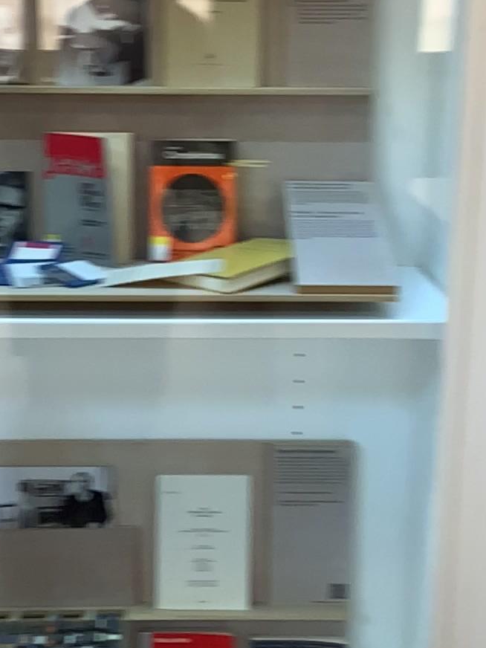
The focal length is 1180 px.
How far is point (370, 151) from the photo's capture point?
199 cm

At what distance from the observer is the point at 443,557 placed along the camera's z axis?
1.80 meters

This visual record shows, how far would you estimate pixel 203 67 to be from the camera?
1.92 m

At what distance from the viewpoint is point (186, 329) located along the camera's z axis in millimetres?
1926

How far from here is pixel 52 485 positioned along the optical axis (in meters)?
2.14

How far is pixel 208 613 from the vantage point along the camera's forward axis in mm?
2177

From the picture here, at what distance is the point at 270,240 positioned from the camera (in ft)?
6.31

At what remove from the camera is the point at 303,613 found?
220 centimetres

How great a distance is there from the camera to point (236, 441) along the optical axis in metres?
2.14
